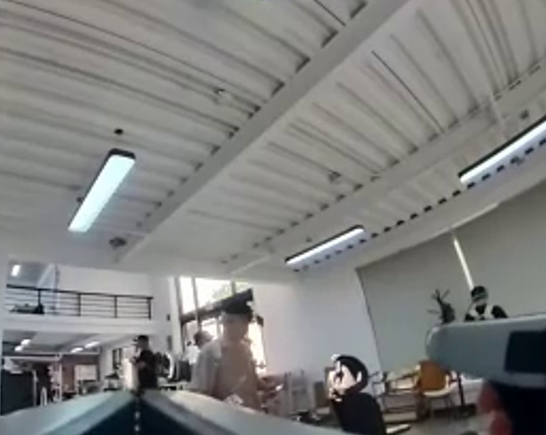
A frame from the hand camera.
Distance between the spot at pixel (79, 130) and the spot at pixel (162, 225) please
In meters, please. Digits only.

1.4

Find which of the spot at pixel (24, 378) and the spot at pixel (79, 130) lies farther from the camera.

spot at pixel (24, 378)

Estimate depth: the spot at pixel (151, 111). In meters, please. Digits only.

2.0

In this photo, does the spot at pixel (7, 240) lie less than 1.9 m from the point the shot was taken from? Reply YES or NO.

NO

